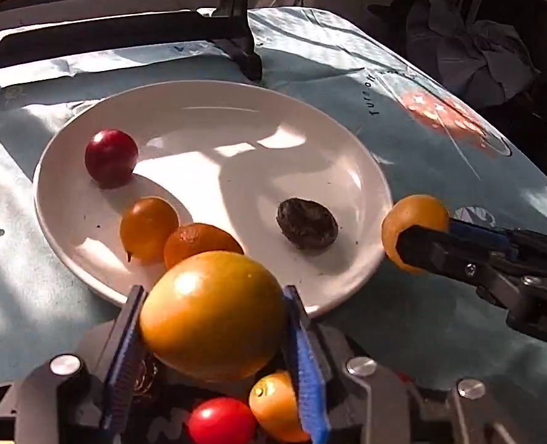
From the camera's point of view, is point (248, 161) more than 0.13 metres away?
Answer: yes
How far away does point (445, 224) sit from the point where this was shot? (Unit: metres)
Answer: approximately 0.176 metres
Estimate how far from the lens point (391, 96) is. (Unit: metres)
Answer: approximately 0.453 metres
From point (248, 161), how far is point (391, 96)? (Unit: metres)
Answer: approximately 0.247 metres
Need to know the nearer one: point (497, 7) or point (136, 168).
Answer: point (136, 168)
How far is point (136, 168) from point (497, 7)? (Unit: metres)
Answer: approximately 1.574 metres
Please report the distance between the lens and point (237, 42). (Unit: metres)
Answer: approximately 0.452 metres
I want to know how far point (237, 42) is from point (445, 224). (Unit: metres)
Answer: approximately 0.385 metres
